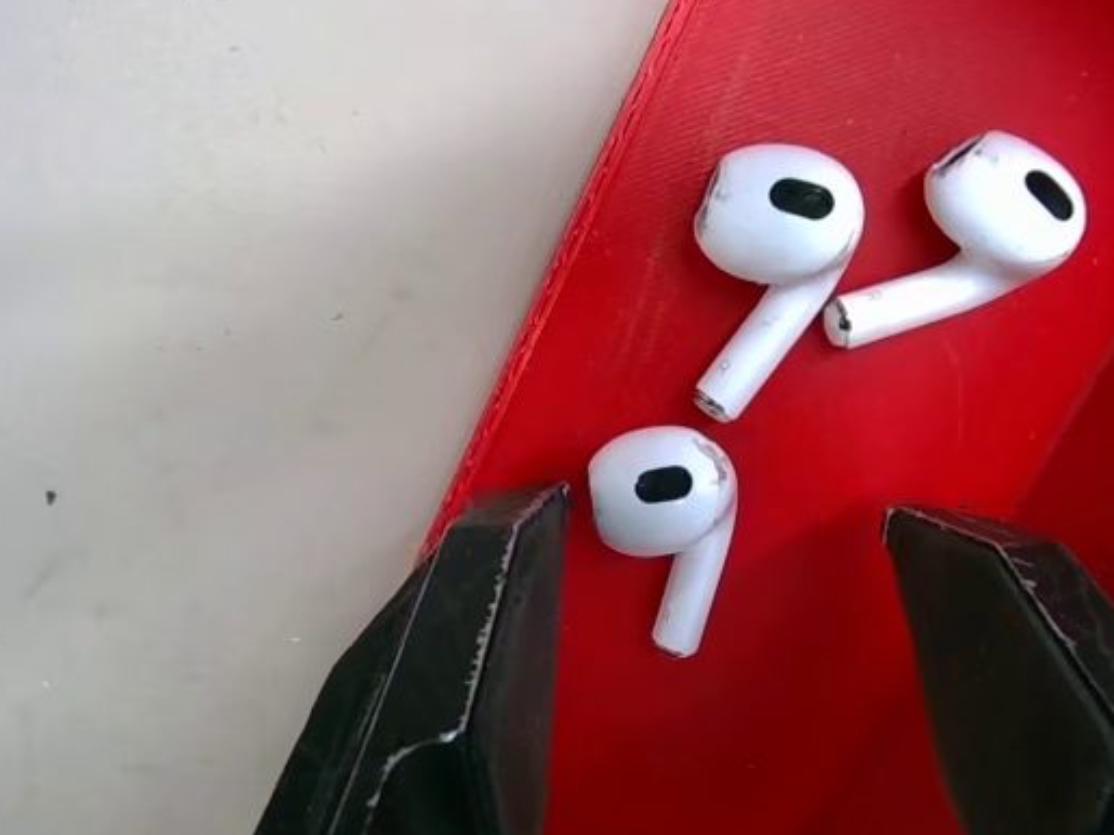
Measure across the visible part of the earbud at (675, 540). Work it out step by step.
Real span ≈ 1.5 cm
Endpoints: (602, 540), (730, 540)
Span in the image = 730 - 602 = 128 px
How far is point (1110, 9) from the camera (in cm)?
9.7
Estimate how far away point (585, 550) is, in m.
0.105
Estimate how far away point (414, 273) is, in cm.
9.7
